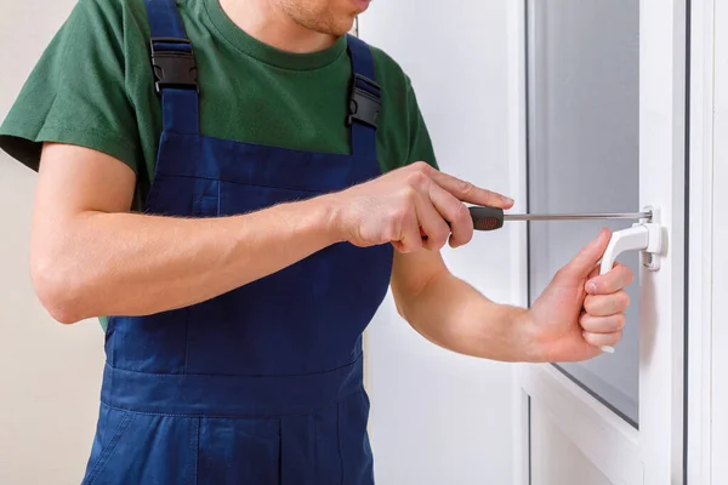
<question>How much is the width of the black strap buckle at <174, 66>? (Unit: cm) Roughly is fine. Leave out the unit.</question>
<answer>5</answer>
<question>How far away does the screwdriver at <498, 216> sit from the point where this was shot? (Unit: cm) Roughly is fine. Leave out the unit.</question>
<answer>96</answer>
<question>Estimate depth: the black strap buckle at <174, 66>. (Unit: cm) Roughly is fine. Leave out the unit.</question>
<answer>101</answer>
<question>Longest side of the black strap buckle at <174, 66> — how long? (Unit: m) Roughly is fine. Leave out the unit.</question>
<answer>0.07</answer>
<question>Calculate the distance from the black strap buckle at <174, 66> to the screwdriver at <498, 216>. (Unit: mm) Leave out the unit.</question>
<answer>356</answer>
